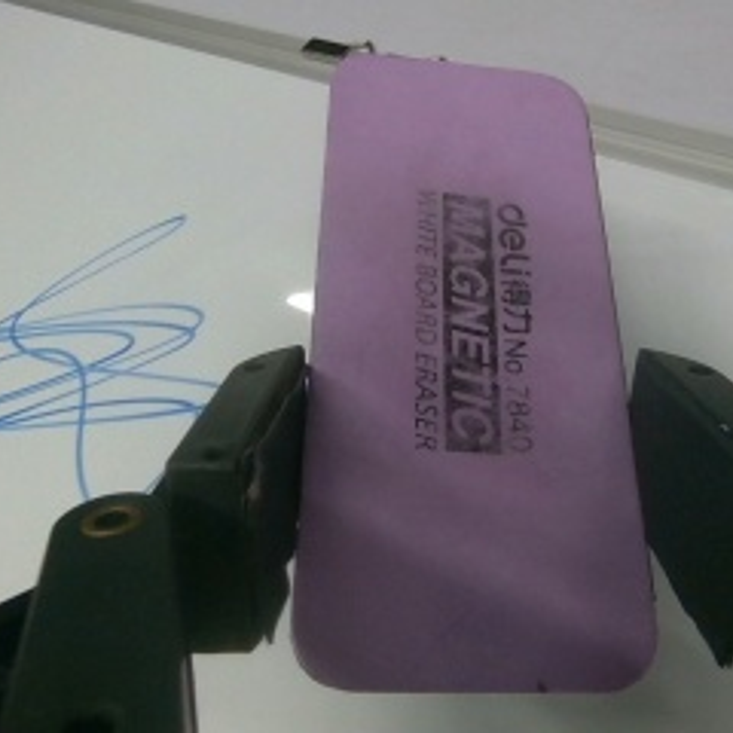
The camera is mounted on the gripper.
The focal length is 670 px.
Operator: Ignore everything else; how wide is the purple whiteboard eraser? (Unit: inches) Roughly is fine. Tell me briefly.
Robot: Close to 2 inches.
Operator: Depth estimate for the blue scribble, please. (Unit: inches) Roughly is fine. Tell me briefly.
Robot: Roughly 8 inches.
